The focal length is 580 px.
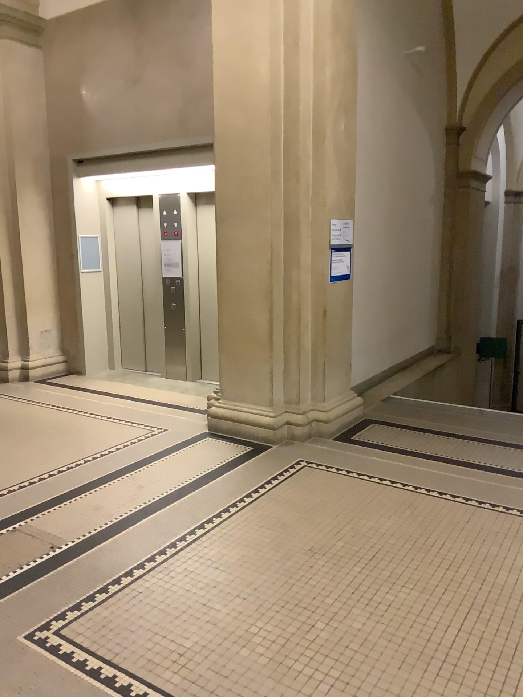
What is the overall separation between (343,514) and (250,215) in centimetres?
243

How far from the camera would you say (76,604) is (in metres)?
2.61

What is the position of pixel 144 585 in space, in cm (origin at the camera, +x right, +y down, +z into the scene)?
(-55, 117, 276)

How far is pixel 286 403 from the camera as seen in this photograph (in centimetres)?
487

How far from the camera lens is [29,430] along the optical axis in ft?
16.3

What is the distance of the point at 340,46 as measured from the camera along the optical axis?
15.4ft

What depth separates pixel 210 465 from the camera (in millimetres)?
4273

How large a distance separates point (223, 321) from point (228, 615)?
2777 millimetres

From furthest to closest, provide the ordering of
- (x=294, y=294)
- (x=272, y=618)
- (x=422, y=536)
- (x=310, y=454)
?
(x=294, y=294), (x=310, y=454), (x=422, y=536), (x=272, y=618)

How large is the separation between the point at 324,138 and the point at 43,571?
12.0 feet

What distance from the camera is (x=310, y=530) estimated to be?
327cm

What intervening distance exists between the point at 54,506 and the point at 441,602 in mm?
2309

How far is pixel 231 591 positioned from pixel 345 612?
539 millimetres

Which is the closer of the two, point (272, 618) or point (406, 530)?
point (272, 618)

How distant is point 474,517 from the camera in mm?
3391

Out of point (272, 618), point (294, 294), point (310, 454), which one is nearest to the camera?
point (272, 618)

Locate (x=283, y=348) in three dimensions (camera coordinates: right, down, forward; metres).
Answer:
(0.19, 0.06, 4.80)

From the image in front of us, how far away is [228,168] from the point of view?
4.66 metres

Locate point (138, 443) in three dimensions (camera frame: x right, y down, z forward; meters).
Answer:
(-0.99, 0.84, 4.71)

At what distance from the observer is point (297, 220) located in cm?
470

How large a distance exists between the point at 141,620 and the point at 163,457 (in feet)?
6.47

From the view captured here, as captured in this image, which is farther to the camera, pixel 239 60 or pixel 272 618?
pixel 239 60

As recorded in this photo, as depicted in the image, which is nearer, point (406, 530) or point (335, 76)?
point (406, 530)
